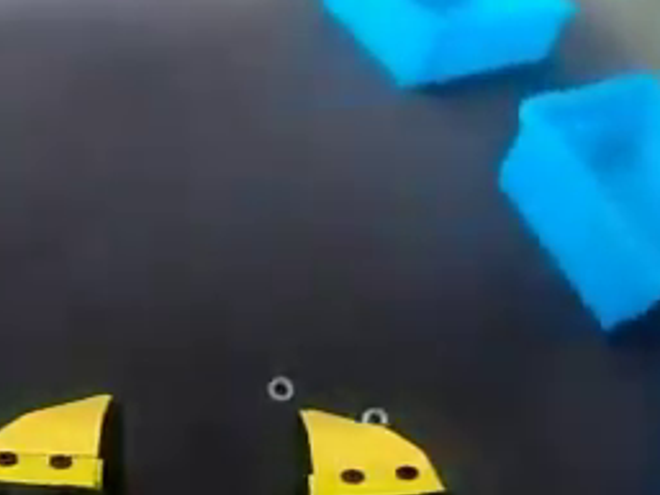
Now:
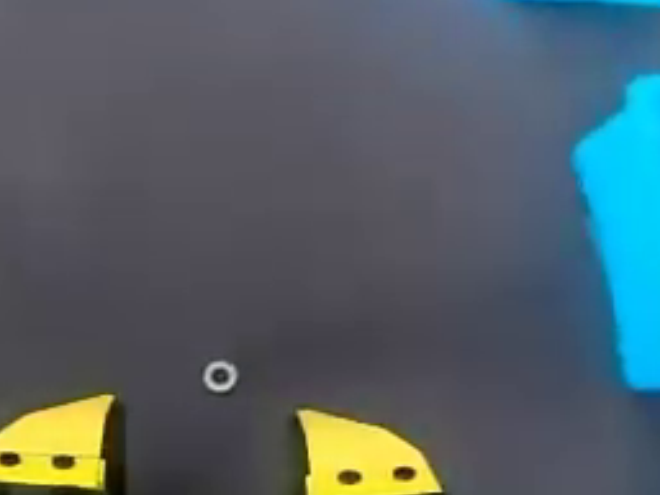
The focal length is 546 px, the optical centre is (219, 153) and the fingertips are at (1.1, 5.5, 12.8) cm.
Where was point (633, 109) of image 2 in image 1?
[527, 126]
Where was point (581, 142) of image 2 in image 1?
[500, 170]
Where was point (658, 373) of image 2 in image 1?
[620, 308]
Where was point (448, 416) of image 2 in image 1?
[432, 398]
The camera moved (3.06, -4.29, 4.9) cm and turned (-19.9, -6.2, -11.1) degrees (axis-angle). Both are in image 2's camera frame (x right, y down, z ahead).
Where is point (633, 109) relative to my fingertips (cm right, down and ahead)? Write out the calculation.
Same point in image 1: (527, 126)
Lens distortion: too large to triangulate
Estimated depth ≈ 15.9 cm
Right of the camera ≈ 15.3 cm
Down from the camera ≈ -1.6 cm
From the fingertips = (right, down, depth) - fingertips = (15.3, -1.6, 15.9) - (1.1, 5.5, 12.8) = (14.2, -7.1, 3.1) cm
Would closing now pinch that exact spot? no
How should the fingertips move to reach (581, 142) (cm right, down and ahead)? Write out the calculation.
Same point in image 1: (500, 170)
Lens distortion: too large to triangulate
Estimated depth ≈ 19.3 cm
Right of the camera ≈ 15.2 cm
Down from the camera ≈ -0.5 cm
From the fingertips = (right, down, depth) - fingertips = (15.2, -0.5, 19.3) - (1.1, 5.5, 12.8) = (14.1, -6.0, 6.5) cm
Would closing now pinch that exact spot? no
